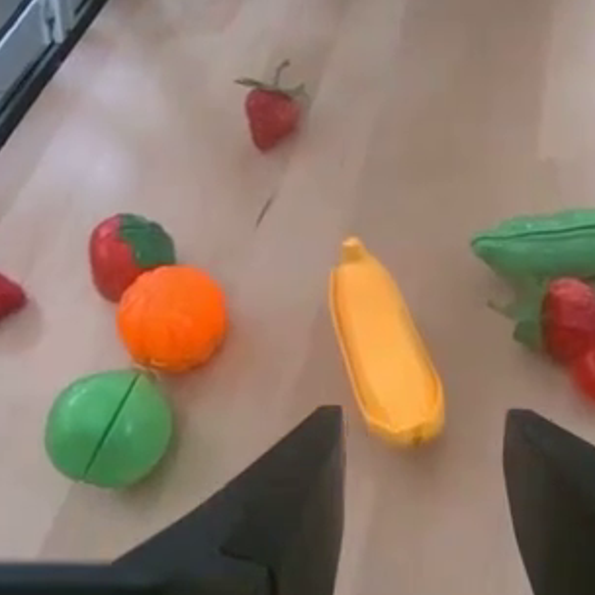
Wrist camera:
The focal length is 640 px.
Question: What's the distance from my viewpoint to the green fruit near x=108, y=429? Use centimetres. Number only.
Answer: 25.3

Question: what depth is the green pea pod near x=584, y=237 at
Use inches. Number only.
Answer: 10.7

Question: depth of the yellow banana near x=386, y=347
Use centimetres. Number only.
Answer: 25.8

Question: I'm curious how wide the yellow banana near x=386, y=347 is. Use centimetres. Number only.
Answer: 3.2

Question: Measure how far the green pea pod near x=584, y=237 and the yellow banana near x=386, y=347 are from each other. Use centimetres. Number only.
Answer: 9.8

